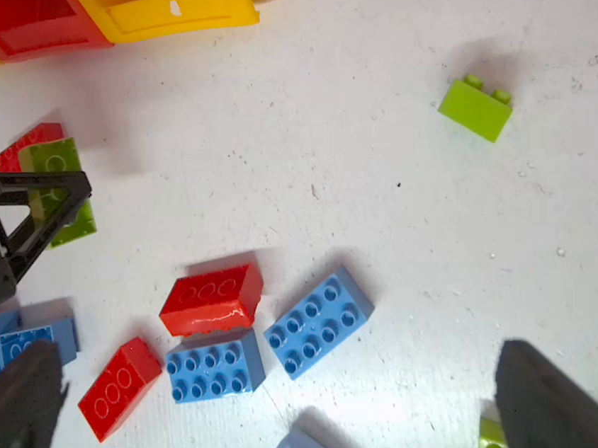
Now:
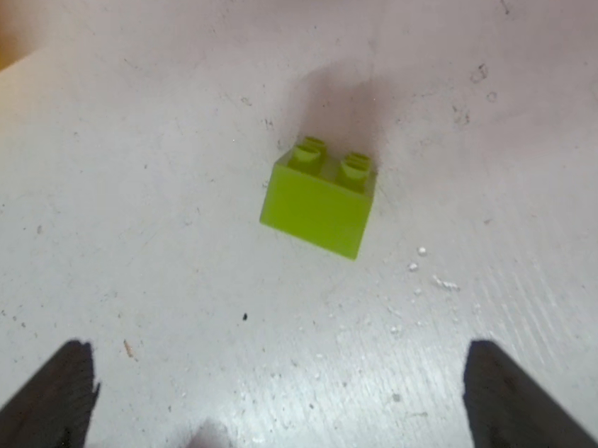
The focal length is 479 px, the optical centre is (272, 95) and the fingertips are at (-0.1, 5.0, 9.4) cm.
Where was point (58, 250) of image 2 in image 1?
[281, 119]
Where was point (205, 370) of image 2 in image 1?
[362, 214]
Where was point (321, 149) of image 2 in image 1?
[481, 81]
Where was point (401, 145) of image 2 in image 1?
[531, 95]
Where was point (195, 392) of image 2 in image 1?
[352, 227]
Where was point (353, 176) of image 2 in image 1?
[502, 97]
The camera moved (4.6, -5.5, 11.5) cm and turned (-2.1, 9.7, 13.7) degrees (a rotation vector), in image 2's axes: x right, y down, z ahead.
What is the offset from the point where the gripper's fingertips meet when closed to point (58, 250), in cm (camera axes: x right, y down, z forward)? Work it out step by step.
Same point in image 1: (281, 119)
Lens distortion: small
Without the rotation = (281, 119) rotated by (2.1, -9.7, -13.7) degrees = (204, 109)
Shift in x = 204 - 58 = 146 px
Pixels from centre = 204 - 272 = -68 px
Depth = (focal length * move right - pixels from centre * move ahead) / shift = (479 * 4.6 - (-68) * 11.5) / 146 = (2203.4 - (-782)) / 146 = 2985.4 / 146 = 20.4 cm
Right of the camera: about -9.1 cm
Down from the camera: about 6.2 cm
From the fingertips = (right, down, depth) - fingertips = (-9.1, 6.2, 20.4) - (-0.1, 5.0, 9.4) = (-9.0, 1.2, 11.0) cm
Between the fingers? no
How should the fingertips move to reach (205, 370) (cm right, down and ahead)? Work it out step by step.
Same point in image 1: (362, 214)
Lens distortion: small
Without the rotation = (362, 214) rotated by (2.1, -9.7, -13.7) degrees = (303, 179)
Shift in y = 179 - 370 = -191 px
Pixels from centre = 179 - 95 = 84 px
Depth = (focal length * move down - pixels from centre * move ahead) / shift = (479 * (-5.5) - 84 * 11.5) / (-191) = (-2634.5 - 966) / (-191) = -3600.5 / (-191) = 18.9 cm
Right of the camera: about -2.6 cm
Down from the camera: about 10.2 cm
From the fingertips = (right, down, depth) - fingertips = (-2.6, 10.2, 18.9) - (-0.1, 5.0, 9.4) = (-2.5, 5.2, 9.5) cm
Between the fingers? no
